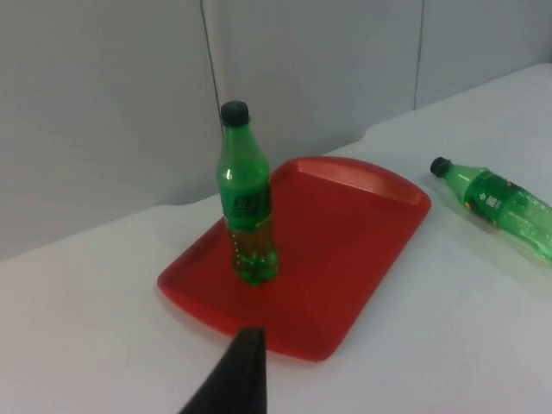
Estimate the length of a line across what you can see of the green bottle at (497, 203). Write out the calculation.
Actual span ≈ 6.1 cm
Endpoints: (486, 220), (511, 182)
Span in pixels = √((511 - 486)² + (220 - 182)²) = 45 px
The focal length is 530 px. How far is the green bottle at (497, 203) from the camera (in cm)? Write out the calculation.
Depth = focal length · actual span / span in pixels = 530 · 6.1 / 45 = 71.8 cm
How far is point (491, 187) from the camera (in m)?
0.732
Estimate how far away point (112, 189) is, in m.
0.790
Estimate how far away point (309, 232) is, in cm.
76.1
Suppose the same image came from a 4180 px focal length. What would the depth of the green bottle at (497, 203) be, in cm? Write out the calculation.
Depth = focal length · actual span / span in pixels = 4180 · 6.1 / 45 = 566.6 cm
